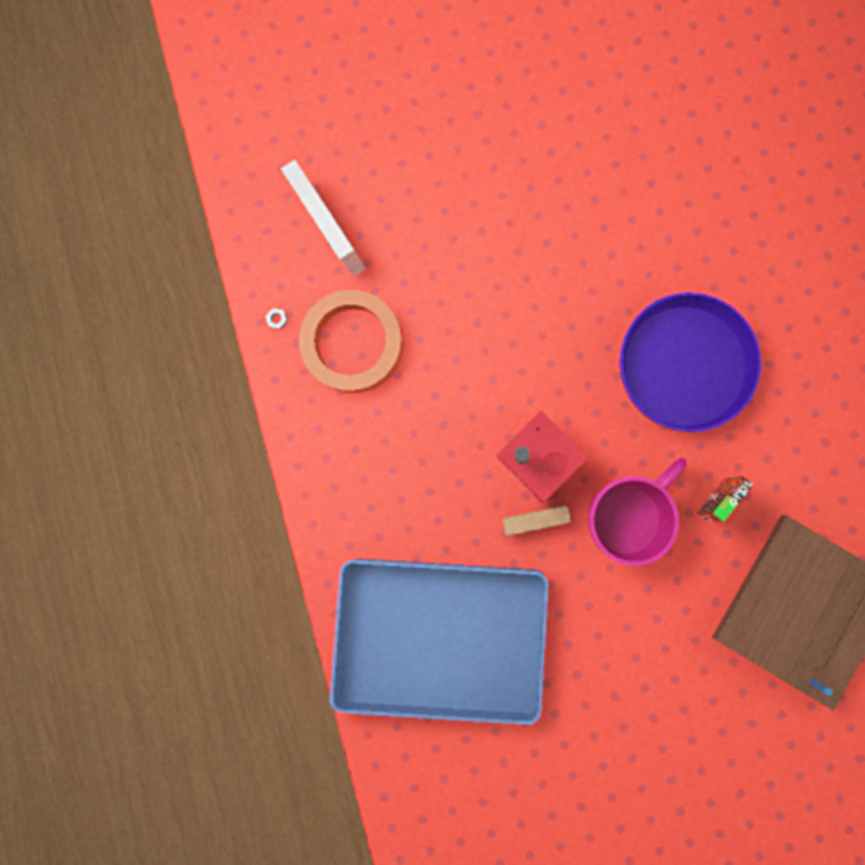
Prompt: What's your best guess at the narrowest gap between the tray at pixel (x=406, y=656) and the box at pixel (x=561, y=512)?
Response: 3.4 cm

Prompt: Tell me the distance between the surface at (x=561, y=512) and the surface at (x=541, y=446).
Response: 8.0 cm

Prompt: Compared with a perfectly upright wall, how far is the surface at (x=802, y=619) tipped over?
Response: 90°

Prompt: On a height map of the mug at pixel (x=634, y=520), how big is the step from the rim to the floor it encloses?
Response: 6.5 cm

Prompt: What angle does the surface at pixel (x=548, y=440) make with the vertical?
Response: 89°

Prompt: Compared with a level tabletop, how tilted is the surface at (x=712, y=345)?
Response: 0°

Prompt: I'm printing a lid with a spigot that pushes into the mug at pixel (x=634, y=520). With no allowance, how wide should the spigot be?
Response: 7.9 cm

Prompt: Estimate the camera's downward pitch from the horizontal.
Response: 82°

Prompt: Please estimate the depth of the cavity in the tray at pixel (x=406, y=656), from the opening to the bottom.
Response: 3.4 cm

